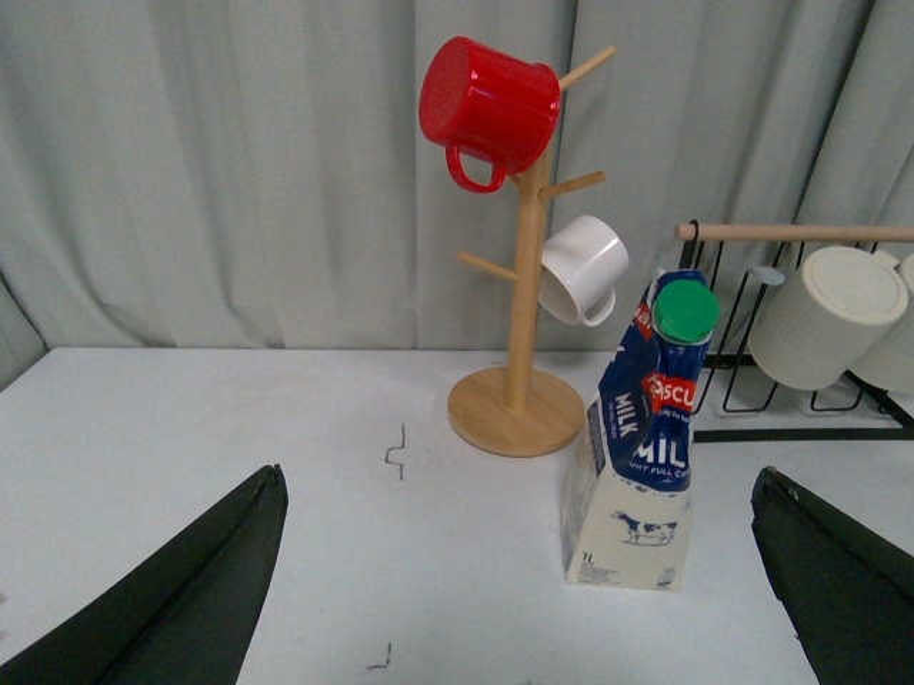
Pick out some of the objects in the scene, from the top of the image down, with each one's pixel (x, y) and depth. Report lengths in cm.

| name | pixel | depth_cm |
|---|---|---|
| red mug | [479, 100] | 34.0 |
| white cup | [581, 263] | 45.5 |
| white cup | [841, 300] | 41.1 |
| black dish rack | [729, 354] | 60.6 |
| white cup | [887, 364] | 46.4 |
| wooden mug tree | [516, 408] | 51.7 |
| milk carton | [627, 513] | 32.2 |

